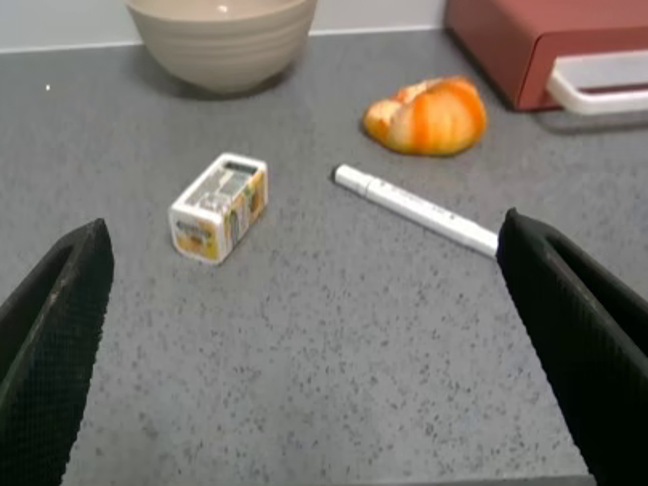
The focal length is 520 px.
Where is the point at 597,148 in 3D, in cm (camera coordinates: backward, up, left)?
(-49.1, 8.4, -24.1)

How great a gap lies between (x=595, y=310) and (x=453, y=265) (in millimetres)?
289

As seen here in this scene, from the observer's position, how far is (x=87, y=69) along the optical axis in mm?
597

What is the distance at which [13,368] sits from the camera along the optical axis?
0.239 ft

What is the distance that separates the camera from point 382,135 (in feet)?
1.566

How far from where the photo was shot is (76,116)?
516 mm

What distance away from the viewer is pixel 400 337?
13.05 inches

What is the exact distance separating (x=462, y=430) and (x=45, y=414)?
0.253 meters

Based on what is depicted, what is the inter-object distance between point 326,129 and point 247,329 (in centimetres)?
24.7

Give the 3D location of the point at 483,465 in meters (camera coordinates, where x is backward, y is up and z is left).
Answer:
(-0.275, -0.115, -0.082)

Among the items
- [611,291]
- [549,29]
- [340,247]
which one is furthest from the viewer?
[549,29]

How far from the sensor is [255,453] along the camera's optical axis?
0.269 m

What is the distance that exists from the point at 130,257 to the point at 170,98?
0.245m

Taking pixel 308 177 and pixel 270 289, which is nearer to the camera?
pixel 270 289

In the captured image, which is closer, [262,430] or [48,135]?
[262,430]

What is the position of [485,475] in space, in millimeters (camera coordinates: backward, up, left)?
(-271, -118, -81)

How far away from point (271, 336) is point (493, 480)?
0.144m

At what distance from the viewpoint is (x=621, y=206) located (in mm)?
433

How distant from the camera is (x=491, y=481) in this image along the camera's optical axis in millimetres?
270

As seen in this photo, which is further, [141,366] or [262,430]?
[141,366]

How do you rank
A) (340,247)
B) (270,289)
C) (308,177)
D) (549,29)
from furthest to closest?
(549,29) → (308,177) → (340,247) → (270,289)

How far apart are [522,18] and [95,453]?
50.5 centimetres

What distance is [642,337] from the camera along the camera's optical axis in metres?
0.090
